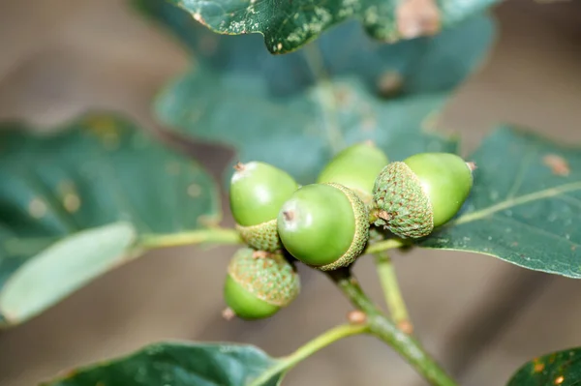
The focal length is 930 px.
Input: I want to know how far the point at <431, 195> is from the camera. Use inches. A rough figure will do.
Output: 7 in
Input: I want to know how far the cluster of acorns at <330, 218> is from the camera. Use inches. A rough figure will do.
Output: 7 in
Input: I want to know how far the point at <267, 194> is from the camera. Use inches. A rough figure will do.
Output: 7 in
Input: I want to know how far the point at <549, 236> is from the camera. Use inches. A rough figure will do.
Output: 8 in
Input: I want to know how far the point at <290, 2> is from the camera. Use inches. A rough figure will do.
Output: 7 in
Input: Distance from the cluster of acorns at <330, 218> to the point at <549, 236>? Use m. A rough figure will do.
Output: 0.05 m
